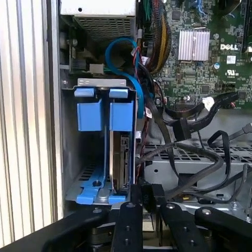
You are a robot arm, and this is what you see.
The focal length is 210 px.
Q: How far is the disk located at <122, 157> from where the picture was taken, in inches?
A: 8 in.
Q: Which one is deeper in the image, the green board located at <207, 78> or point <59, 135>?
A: The green board located at <207, 78>.
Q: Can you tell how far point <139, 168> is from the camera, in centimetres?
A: 27 cm.
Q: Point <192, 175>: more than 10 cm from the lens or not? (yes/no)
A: Yes.
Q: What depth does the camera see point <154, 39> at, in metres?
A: 0.24 m.
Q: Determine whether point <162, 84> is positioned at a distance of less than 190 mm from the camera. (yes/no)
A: No.
